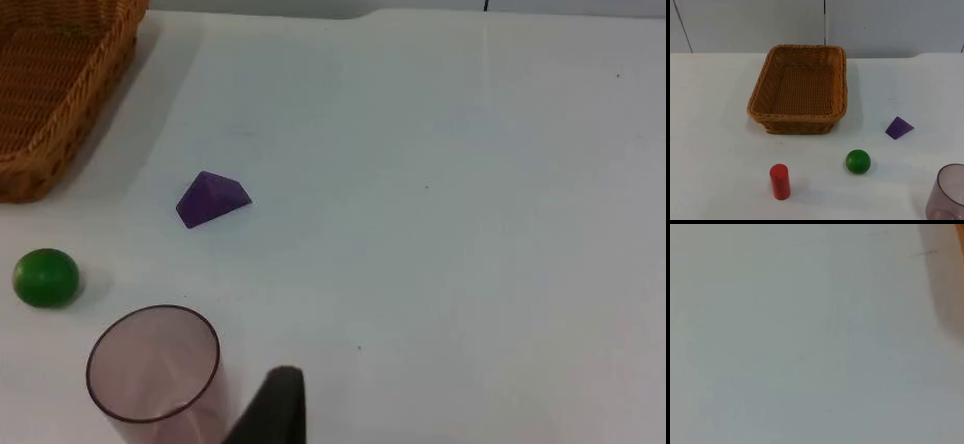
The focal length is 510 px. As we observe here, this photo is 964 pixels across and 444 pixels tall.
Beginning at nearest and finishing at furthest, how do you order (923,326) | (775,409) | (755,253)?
1. (775,409)
2. (923,326)
3. (755,253)

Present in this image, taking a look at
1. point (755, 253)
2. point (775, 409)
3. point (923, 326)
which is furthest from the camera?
point (755, 253)

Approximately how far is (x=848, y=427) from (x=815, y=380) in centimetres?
6.0

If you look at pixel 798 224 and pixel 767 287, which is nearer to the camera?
pixel 767 287

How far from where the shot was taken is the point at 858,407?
47.3cm

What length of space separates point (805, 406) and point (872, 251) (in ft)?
0.794

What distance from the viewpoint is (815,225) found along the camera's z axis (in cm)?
66.8

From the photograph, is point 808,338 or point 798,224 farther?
point 798,224

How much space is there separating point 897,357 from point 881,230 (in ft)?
0.691

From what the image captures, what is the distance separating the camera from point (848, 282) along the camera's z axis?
0.591m

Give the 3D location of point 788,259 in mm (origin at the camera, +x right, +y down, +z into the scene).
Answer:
(-35, -90, 620)

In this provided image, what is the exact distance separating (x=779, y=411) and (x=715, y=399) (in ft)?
0.204

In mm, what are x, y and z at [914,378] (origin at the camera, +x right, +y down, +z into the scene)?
(93, 43, 498)

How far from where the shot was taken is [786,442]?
1.465 feet

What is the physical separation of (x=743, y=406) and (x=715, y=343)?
0.284 ft

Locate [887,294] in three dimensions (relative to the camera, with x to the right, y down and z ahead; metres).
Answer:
(0.078, -0.044, 0.578)

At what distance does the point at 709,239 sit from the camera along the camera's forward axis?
647mm

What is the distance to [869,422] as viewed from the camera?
1.517ft

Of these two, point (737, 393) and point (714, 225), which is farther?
point (714, 225)

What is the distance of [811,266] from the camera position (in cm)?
61.0

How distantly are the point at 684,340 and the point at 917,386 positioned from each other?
0.240 metres

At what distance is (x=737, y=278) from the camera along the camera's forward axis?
59.6cm

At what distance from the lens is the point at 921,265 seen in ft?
2.008
